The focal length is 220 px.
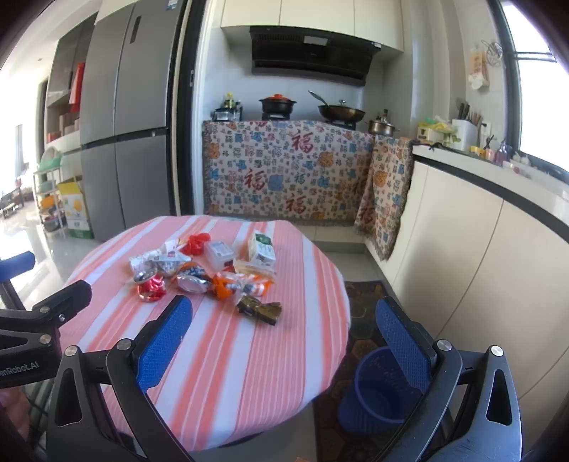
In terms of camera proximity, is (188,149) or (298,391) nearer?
(298,391)

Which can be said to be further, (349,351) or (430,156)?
(349,351)

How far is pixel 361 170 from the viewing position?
1.12 metres

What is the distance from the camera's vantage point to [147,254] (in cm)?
40.0

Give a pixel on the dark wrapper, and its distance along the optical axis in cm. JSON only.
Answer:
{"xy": [259, 307], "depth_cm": 34.1}

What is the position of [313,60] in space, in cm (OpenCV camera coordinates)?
(21.6, -122.4, 117.1)

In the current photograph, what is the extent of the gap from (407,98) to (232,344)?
1.55 m

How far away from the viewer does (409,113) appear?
1054 mm

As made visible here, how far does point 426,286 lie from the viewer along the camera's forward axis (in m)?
0.70

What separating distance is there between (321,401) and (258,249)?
56.4 cm

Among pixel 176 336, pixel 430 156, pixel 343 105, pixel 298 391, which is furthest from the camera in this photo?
pixel 343 105

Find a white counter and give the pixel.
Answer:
(479, 248)

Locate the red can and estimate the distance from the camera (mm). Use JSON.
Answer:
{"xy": [151, 284], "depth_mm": 322}

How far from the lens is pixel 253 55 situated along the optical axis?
45.26 inches

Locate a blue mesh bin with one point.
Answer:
(376, 387)

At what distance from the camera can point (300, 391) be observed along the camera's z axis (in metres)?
0.23

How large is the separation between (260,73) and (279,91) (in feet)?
0.70

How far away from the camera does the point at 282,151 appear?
42.51 inches

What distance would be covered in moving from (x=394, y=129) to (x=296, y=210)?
2.541 feet

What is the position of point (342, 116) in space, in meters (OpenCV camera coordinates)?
(0.369, -0.725, 1.167)

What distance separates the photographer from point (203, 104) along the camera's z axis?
3.166ft
